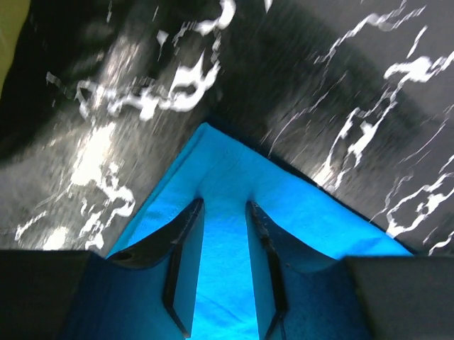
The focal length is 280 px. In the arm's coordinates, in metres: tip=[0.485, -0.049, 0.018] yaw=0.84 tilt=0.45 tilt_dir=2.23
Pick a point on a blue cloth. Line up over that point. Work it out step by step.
Blue cloth: at (215, 169)
Spot straight below the gripper: (224, 206)
Error right in the image ≈ -0.005 m
Error up in the image ≈ 0.021 m
Image right, in the arm's axes = (cos(yaw), sin(yaw)) = (cos(0.84), sin(0.84)) = (0.667, 0.745)
Image up, in the arm's axes = (-sin(yaw), cos(yaw)) = (-0.745, 0.667)
Move = error right * image right + error up * image up = -0.005 * (0.667, 0.745) + 0.021 * (-0.745, 0.667) = (-0.019, 0.010) m
New position = tip + move = (0.485, -0.049) + (-0.019, 0.010) = (0.466, -0.039) m
Distance to move = sqrt((-0.019)^2 + 0.010^2) = 0.021 m
Lined up to begin with (within 0.02 m)? 0.021 >= 0.02, so no
